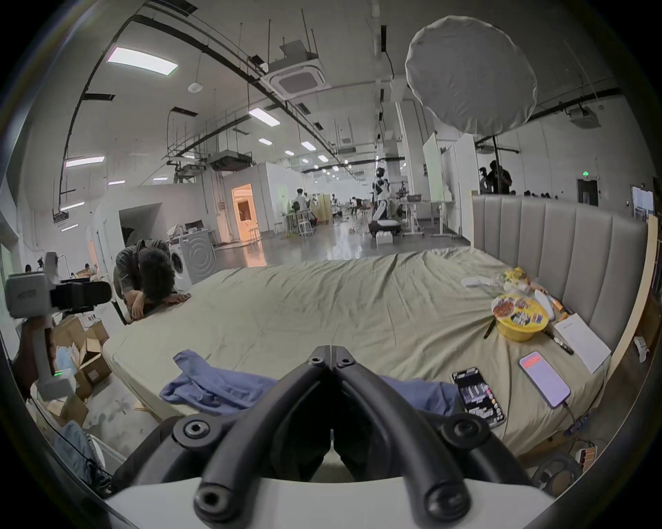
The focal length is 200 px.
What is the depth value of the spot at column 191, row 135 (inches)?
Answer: 205.2in
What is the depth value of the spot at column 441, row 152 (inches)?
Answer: 134.1in
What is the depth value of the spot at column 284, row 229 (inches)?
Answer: 291.0in
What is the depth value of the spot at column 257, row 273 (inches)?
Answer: 49.0in
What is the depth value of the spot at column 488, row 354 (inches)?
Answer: 13.3in
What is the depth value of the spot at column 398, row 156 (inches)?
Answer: 250.1in
